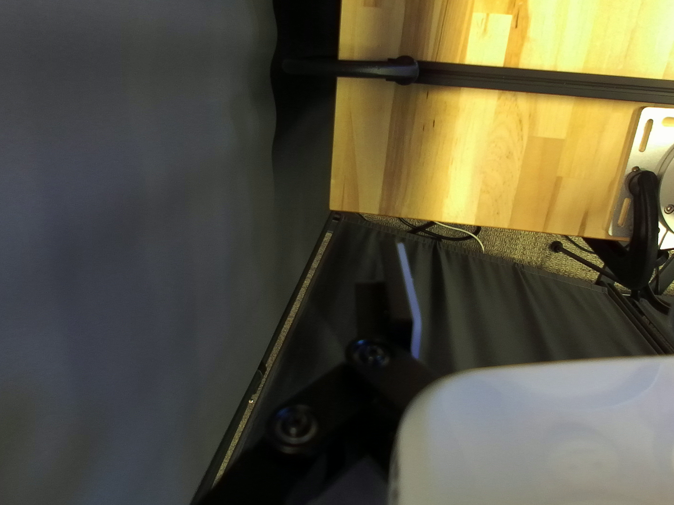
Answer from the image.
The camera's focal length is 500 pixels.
Out of the point at (490, 63) and the point at (436, 485), closest to the camera is the point at (436, 485).
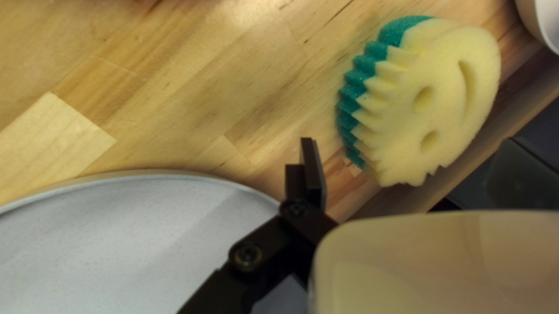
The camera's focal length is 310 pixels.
Out of the point at (113, 119) and the point at (322, 232), closest to the camera is the point at (322, 232).
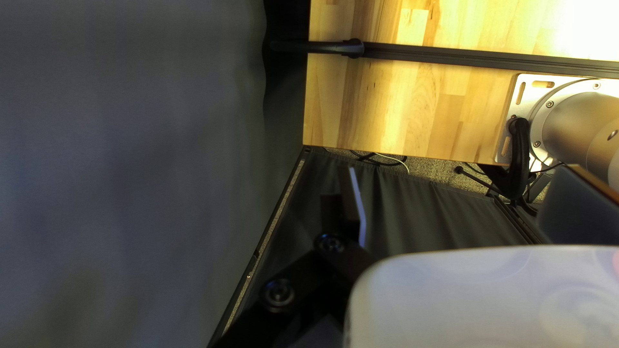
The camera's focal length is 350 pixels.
Out of the point at (453, 63) and the point at (238, 244), closest to the camera is the point at (453, 63).
